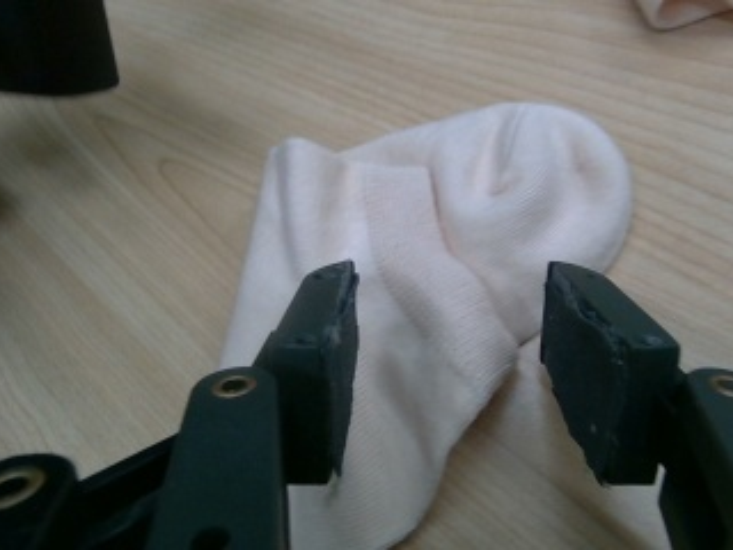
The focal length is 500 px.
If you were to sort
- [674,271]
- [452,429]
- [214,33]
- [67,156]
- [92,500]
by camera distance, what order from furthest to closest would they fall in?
[214,33]
[67,156]
[674,271]
[452,429]
[92,500]

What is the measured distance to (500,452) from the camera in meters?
0.104

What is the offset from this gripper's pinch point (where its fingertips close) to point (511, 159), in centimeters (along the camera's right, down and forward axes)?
(1.5, -3.4, 0.4)

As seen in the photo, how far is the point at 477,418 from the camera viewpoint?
0.106 m

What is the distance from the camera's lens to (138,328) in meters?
0.149

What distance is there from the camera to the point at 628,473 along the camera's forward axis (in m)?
0.067

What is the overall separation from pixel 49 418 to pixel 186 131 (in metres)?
0.106

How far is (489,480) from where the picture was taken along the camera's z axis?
102 mm

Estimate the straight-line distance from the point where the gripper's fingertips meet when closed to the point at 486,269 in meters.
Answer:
0.014

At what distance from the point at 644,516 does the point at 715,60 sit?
0.134 meters

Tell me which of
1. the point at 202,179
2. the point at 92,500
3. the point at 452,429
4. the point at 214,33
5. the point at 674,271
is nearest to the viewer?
the point at 92,500

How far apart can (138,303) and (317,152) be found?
72mm

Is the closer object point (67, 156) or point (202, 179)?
point (202, 179)

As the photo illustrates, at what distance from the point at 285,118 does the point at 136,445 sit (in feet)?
0.375

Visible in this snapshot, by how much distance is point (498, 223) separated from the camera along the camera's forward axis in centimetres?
10.2

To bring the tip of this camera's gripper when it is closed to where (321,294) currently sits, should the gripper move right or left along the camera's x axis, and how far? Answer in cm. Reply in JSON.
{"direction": "left", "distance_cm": 2.6}

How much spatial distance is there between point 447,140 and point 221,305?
78 millimetres

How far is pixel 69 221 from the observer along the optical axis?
182 mm

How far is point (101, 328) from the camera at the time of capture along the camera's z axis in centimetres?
15.3

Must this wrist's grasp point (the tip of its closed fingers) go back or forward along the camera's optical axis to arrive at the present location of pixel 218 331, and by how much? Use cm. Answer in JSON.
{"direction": "forward", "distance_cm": 3.0}

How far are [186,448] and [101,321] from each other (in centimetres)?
11.4

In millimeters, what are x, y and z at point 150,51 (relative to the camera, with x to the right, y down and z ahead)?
(-95, -99, 228)

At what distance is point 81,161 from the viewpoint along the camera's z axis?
0.651 ft

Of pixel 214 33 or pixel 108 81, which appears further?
pixel 214 33

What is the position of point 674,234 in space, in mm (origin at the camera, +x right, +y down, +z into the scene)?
(77, -10, 118)

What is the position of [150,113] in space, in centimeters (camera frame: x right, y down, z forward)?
(-8.4, -6.3, 20.3)

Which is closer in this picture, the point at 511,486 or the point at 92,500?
the point at 92,500
